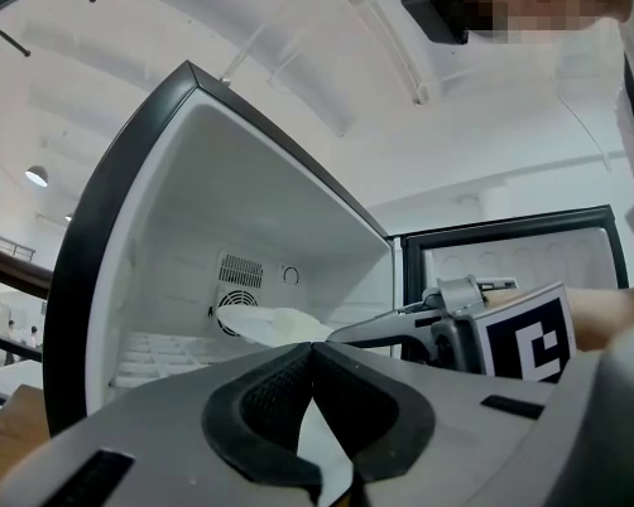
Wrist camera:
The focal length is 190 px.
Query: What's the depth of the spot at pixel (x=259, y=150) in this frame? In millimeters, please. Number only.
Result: 170
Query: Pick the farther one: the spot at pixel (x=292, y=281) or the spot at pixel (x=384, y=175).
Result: spot at pixel (x=384, y=175)
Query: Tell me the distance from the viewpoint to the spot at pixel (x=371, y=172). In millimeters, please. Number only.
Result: 2573
